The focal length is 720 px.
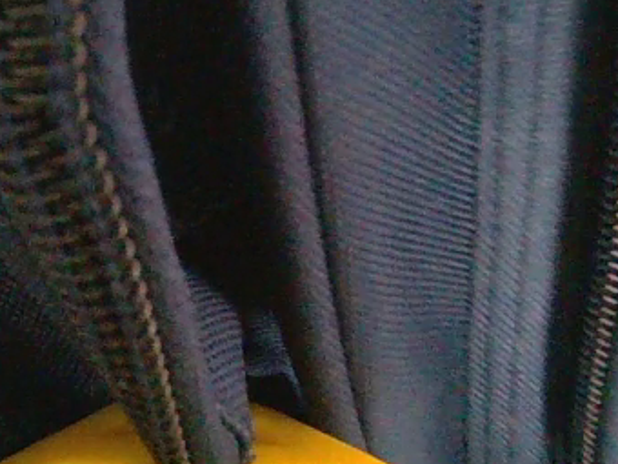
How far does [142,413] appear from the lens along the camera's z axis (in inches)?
2.74

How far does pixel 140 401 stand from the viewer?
0.07 metres

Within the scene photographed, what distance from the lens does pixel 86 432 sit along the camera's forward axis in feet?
0.26

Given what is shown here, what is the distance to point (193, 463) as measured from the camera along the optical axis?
0.240 feet

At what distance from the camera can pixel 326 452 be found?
0.258 ft

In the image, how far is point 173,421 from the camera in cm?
7.0

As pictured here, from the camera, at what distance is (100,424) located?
0.267 feet

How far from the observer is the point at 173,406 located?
2.72 inches

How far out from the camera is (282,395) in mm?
94
